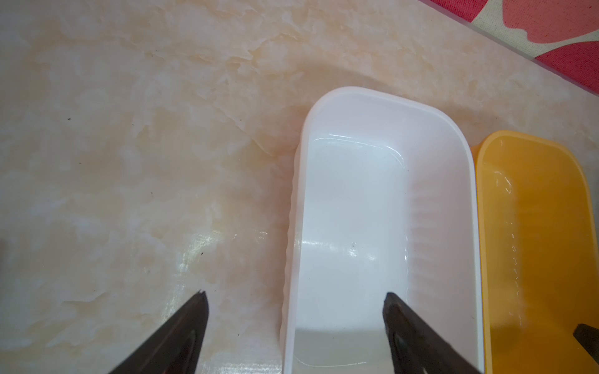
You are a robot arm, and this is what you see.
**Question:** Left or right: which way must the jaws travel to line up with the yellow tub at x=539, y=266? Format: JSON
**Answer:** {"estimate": "right"}

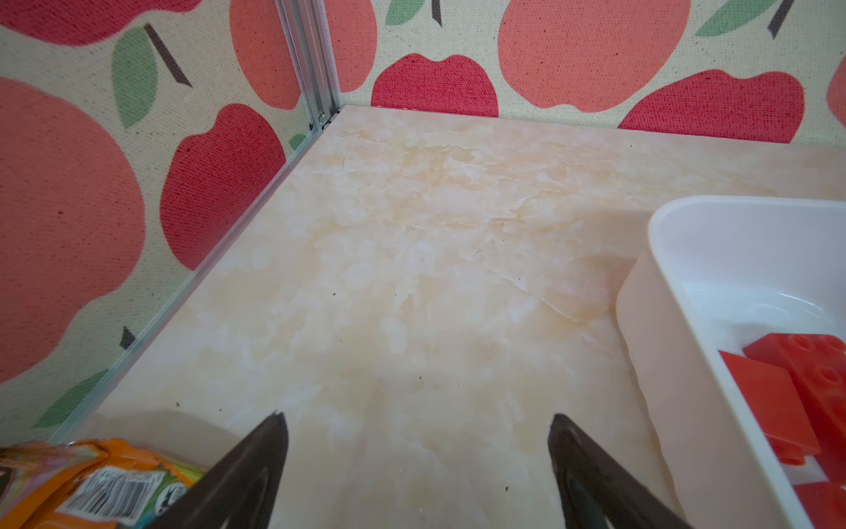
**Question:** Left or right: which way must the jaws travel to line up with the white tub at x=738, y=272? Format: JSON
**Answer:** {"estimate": "right"}

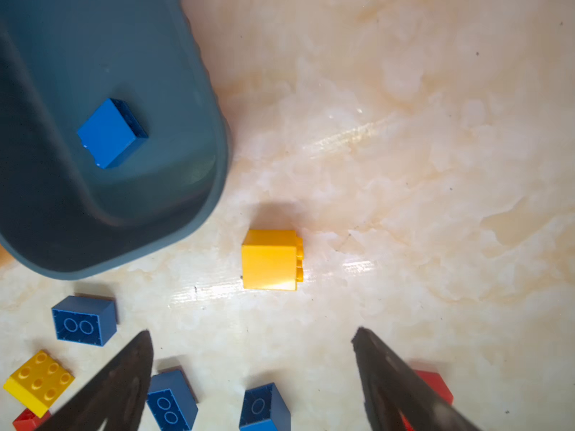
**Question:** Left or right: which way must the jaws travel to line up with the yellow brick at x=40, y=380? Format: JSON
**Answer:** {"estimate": "left"}

